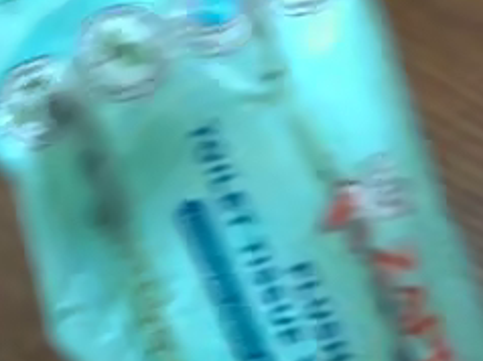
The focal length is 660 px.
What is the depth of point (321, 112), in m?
0.106
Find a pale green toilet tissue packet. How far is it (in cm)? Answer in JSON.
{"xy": [153, 55], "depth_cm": 10.1}
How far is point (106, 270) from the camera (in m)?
0.109
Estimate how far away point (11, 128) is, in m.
0.105
